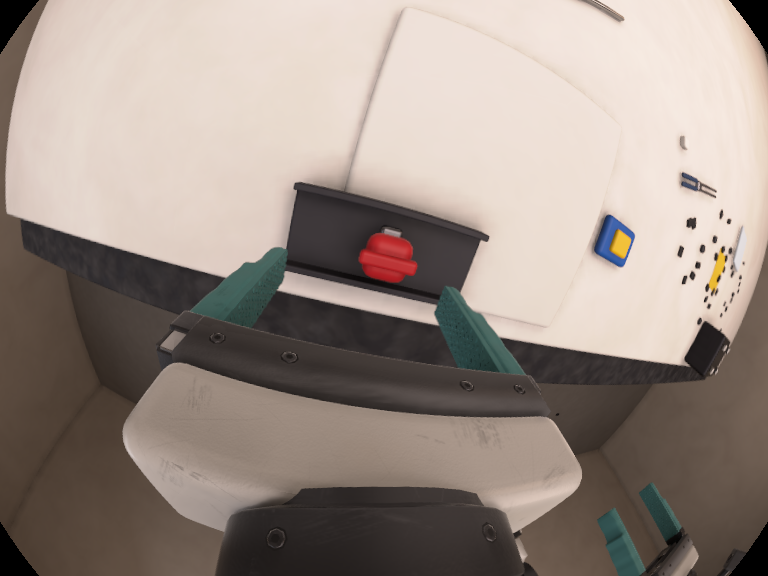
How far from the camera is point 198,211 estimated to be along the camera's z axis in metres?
0.286

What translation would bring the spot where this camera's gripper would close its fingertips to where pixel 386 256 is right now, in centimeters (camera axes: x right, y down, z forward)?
(1.6, -2.5, 6.0)

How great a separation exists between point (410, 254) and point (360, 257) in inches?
1.88

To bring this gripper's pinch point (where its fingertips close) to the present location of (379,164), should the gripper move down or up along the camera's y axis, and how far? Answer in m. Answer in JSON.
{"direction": "up", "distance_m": 0.131}

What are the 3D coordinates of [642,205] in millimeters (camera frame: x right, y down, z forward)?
(468, -150, 315)

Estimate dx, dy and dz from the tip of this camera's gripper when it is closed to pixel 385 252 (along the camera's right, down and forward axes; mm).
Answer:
(15, -29, 62)

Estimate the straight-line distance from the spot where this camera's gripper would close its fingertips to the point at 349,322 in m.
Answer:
0.236

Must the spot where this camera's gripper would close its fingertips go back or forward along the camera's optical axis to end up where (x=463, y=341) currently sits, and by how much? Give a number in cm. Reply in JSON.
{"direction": "back", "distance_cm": 4.2}

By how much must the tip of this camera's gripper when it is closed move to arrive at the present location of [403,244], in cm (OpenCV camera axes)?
(3.2, -3.7, 6.5)

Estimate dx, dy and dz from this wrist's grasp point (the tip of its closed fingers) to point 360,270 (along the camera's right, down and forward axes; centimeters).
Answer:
(-1.4, -1.7, 12.6)

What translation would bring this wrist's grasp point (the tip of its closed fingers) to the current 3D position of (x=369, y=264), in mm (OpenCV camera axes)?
(0, -18, 61)

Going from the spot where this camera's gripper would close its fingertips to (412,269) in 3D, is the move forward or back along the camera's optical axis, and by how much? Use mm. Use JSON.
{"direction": "forward", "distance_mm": 66}

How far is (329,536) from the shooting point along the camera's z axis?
0.024 m

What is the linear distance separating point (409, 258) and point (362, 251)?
46 millimetres

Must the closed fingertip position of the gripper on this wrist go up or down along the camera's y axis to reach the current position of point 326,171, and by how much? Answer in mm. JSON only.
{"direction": "up", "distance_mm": 129}

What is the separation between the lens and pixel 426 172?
0.917 ft

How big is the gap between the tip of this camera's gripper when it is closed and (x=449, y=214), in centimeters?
16.8

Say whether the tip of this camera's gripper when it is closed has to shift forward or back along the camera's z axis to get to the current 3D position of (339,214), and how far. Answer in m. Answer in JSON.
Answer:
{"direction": "forward", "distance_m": 0.098}

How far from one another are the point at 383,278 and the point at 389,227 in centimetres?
5.3

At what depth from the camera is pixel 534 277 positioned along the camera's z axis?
341 millimetres
